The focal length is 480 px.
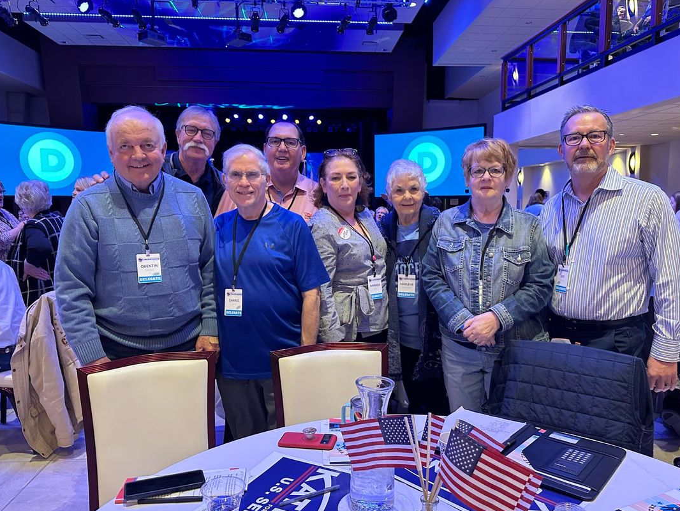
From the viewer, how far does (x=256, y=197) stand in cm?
221

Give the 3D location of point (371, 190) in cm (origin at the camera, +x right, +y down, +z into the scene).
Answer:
(19, -40, 295)

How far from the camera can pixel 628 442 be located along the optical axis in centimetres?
159

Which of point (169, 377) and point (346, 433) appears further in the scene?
point (169, 377)

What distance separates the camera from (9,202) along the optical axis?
380 inches

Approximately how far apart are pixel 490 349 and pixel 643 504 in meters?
1.02

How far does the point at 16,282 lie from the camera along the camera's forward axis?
3.35 m

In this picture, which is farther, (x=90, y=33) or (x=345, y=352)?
(x=90, y=33)

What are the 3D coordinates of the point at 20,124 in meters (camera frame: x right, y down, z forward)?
(-5.64, -2.32, 8.76)

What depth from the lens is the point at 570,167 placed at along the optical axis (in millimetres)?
2151

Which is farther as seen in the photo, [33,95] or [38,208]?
[33,95]

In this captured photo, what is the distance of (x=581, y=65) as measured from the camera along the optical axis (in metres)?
6.72

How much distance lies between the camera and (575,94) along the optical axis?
6794mm

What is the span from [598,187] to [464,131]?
21.4 ft

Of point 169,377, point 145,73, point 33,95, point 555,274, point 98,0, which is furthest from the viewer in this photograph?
point 33,95

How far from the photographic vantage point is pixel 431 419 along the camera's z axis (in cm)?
107

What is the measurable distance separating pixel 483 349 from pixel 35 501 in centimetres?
249

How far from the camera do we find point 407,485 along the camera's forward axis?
1.26 metres

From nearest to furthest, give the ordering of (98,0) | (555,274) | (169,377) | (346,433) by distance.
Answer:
(346,433) → (169,377) → (555,274) → (98,0)

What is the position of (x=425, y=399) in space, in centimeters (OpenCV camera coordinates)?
(52, 87, 289)

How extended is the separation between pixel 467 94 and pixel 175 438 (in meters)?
11.9

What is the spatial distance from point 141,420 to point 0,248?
12.0 feet

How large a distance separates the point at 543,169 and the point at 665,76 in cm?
852
